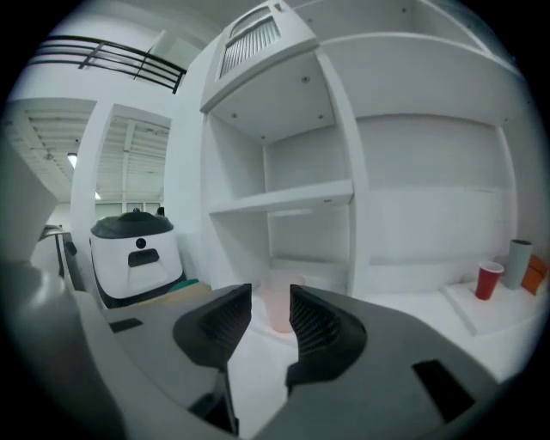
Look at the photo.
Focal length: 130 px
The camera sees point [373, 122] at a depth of 27 cm.
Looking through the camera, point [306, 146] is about 37 cm away.
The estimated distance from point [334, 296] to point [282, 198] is 12 cm.
